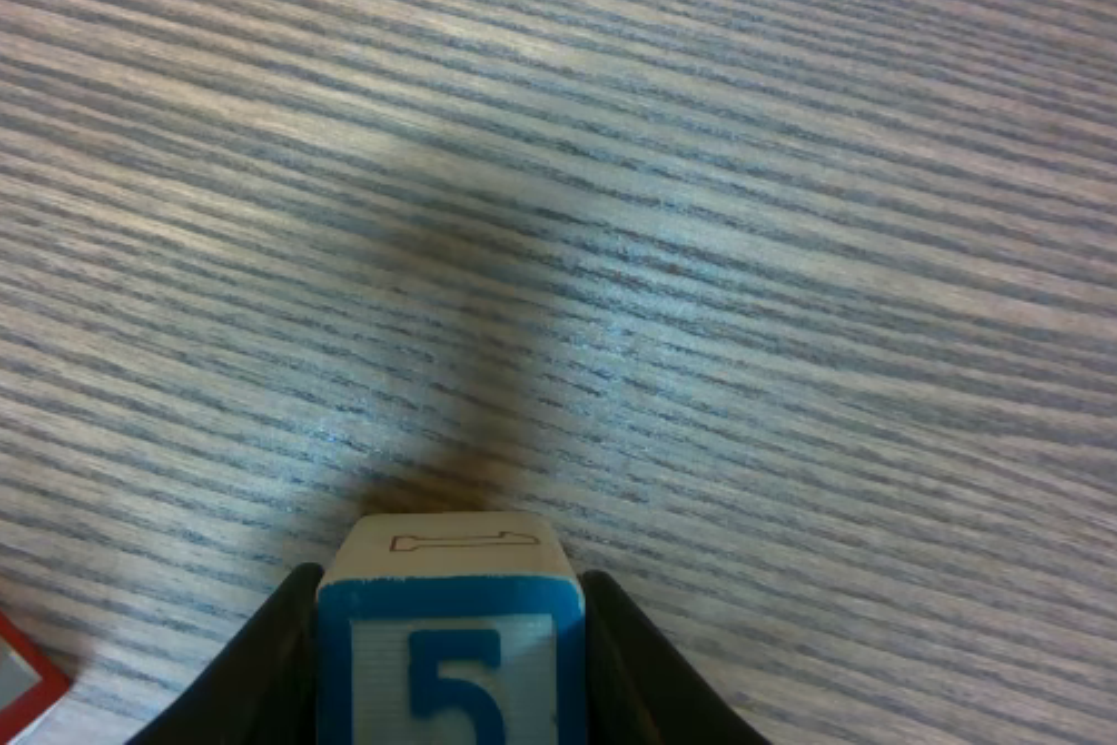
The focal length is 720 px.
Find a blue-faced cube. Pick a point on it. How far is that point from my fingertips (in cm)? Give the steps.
Where the fingertips would meet: pixel (470, 606), depth ≈ 9.5 cm
Blue-faced cube: pixel (450, 590), depth ≈ 7.7 cm
Forward = object depth - fingertip depth = 7.7 - 9.5 = -1.8 cm
Right of the fingertips ≈ -0.2 cm
Down from the fingertips ≈ -0.8 cm
Total distance = √(forward² + right² + down²) = √((-1.8)² + (-0.2)² + (-0.8)²) = 2.0 cm
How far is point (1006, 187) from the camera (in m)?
0.112
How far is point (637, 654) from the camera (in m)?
0.070
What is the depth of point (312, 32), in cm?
11.2
